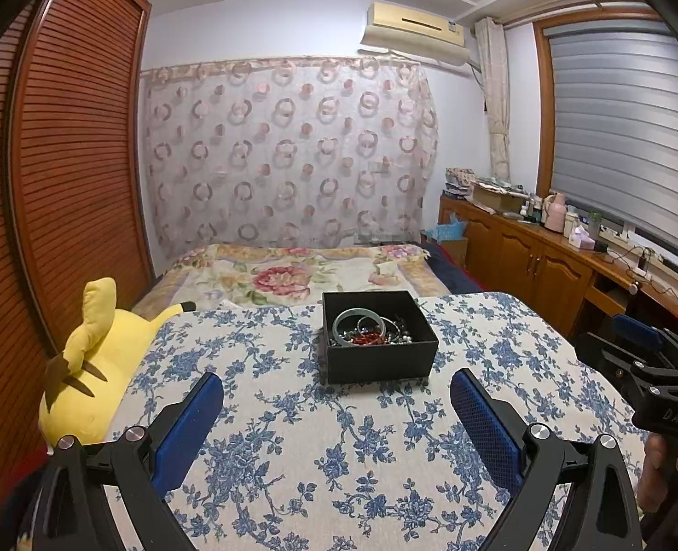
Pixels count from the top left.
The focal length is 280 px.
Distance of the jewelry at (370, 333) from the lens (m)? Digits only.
0.384
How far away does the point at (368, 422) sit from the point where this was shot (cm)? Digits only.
26.3
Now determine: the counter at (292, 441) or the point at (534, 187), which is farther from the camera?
point at (534, 187)
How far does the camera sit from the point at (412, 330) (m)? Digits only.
0.384
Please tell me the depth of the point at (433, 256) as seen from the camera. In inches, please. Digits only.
57.4
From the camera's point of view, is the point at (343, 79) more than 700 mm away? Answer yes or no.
Yes
